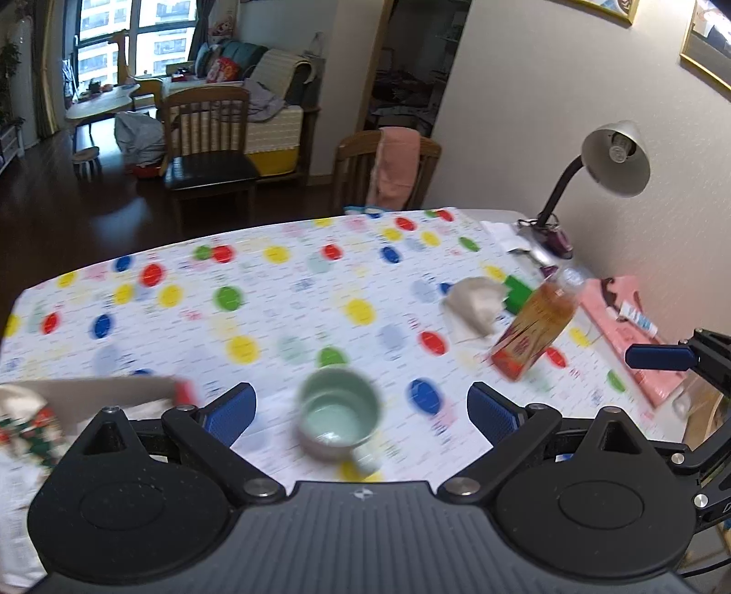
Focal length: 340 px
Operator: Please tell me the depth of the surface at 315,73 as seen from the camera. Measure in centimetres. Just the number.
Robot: 161.7
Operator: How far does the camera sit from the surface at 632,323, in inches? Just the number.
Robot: 24.5
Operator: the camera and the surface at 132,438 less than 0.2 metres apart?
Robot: Yes.
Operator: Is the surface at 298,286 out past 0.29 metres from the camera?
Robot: Yes.
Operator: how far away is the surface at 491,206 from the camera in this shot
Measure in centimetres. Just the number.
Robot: 104.2
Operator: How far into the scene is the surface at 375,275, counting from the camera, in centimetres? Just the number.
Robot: 56.1
